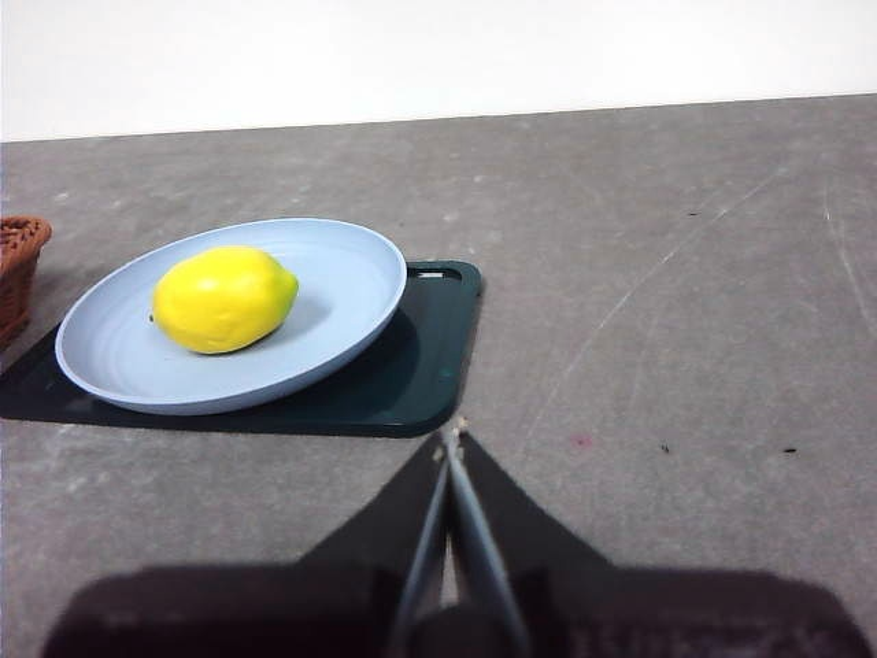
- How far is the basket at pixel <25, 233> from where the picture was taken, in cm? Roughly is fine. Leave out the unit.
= 39
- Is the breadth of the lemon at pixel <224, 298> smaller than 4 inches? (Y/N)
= Y.
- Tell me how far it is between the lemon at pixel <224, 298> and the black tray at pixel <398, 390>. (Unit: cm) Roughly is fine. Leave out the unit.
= 10
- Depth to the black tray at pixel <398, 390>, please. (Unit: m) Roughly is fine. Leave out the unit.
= 0.32
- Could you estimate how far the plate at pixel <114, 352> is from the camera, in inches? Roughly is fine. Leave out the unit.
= 14
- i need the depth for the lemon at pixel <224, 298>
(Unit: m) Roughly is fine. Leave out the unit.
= 0.33
